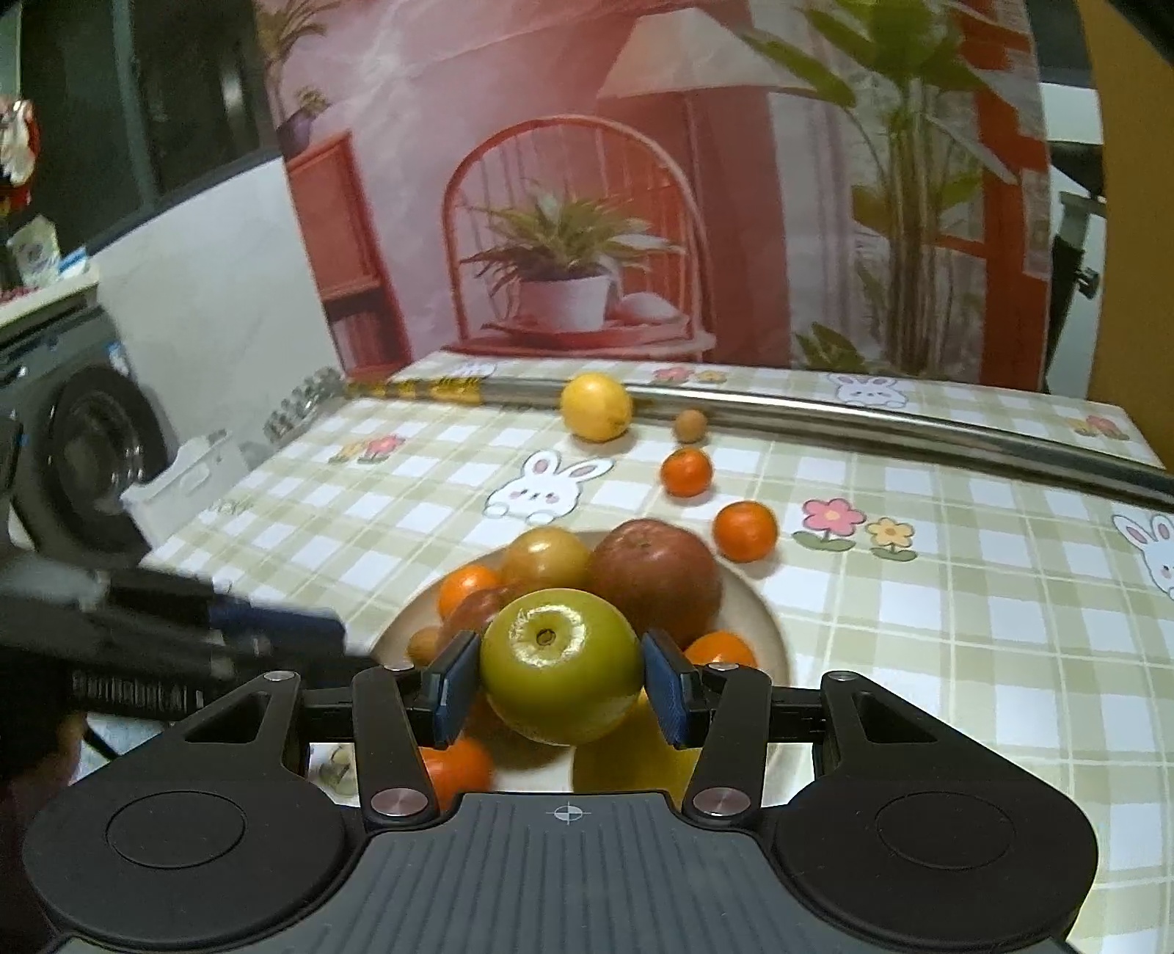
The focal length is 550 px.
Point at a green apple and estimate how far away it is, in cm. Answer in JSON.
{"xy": [560, 654], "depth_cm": 13.0}
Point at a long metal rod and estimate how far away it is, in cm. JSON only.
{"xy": [878, 432], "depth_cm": 35.5}
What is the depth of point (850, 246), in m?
0.572
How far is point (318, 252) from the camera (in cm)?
88.1
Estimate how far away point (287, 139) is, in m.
0.751
